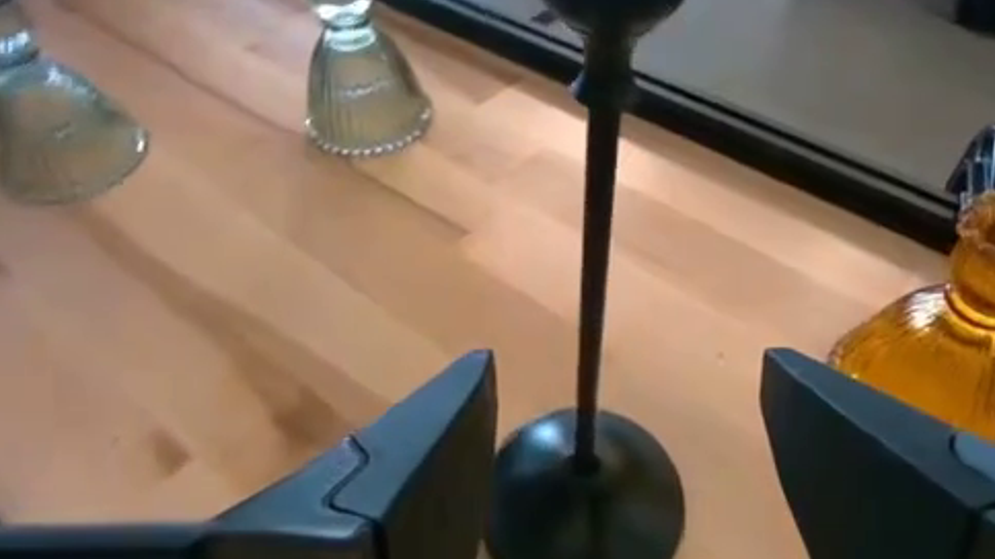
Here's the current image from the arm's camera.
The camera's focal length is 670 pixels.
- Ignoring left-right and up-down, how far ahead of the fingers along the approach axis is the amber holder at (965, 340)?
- 10.8 cm
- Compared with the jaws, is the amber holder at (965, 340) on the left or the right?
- right
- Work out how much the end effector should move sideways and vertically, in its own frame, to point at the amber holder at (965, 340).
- 12.1 cm right, 4.6 cm down
